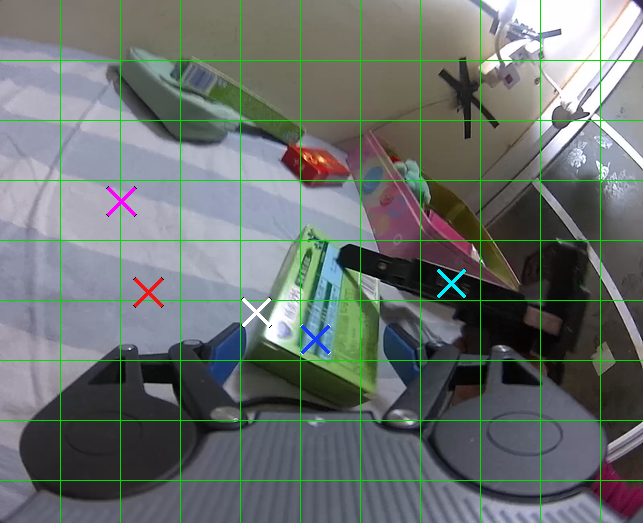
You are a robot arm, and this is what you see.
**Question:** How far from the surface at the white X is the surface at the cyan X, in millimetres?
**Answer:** Roughly 125 millimeters

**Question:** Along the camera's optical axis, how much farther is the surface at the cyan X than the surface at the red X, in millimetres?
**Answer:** Roughly 38 millimeters

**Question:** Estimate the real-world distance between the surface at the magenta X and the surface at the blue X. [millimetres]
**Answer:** Roughly 153 millimeters

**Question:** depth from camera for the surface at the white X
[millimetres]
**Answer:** Roughly 179 millimeters

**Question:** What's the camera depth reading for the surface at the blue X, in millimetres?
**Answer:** Roughly 146 millimeters

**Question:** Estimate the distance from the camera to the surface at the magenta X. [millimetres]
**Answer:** Roughly 163 millimeters

